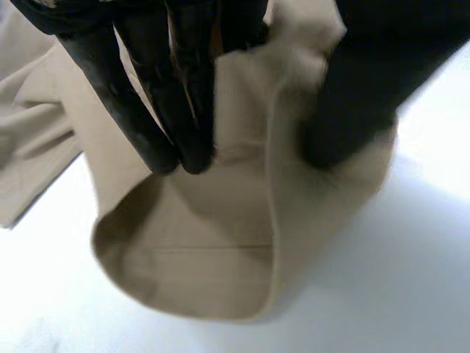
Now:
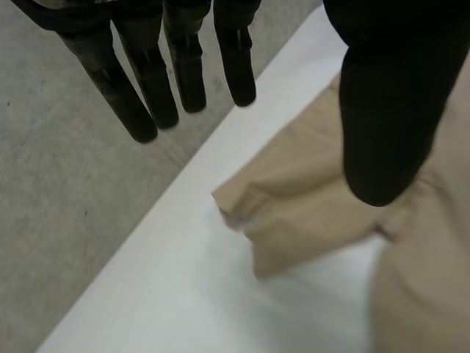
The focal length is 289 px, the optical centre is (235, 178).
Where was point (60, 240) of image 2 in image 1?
out of view
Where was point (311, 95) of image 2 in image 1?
out of view
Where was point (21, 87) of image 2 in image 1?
out of view
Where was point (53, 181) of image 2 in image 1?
out of view
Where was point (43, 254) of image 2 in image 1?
out of view
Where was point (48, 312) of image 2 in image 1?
out of view
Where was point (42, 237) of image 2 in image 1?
out of view
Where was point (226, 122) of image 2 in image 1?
out of view
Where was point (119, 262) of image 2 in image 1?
out of view
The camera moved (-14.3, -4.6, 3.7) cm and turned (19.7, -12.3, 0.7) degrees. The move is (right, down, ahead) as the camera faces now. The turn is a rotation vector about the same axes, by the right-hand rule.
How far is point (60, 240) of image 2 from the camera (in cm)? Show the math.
Same point in image 1: out of view, so can't triangulate
Depth by eye ≈ 54.9 cm
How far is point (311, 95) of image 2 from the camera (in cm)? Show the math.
Same point in image 1: out of view, so can't triangulate
Depth by eye ≈ 49.6 cm
